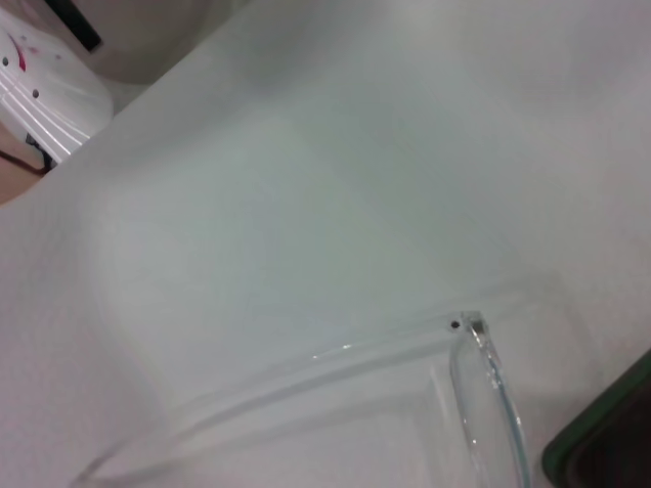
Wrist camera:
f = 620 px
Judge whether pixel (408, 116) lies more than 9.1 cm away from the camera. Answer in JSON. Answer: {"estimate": true}
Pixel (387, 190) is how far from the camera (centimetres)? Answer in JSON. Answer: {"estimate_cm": 21.6}
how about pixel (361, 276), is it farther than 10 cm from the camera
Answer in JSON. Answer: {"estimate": true}
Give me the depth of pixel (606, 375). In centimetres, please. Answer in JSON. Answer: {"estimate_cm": 21.4}
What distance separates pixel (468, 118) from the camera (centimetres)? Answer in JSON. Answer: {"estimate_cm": 21.8}
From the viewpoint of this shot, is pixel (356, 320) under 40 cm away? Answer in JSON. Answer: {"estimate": true}
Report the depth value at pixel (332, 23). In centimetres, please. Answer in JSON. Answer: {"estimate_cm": 23.0}
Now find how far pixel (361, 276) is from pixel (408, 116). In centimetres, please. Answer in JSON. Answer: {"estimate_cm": 5.9}
